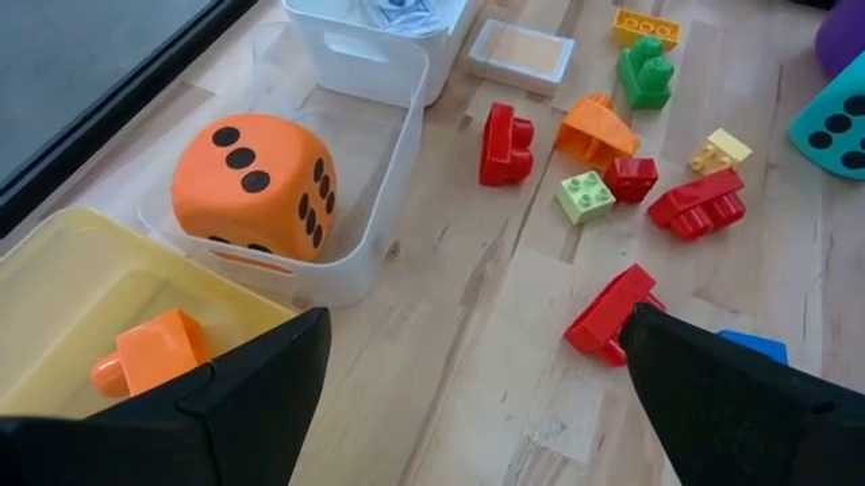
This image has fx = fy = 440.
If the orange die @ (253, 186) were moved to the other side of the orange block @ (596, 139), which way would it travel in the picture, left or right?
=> right
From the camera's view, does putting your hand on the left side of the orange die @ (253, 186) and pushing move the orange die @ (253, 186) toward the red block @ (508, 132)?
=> yes
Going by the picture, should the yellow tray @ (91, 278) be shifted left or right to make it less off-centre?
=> right
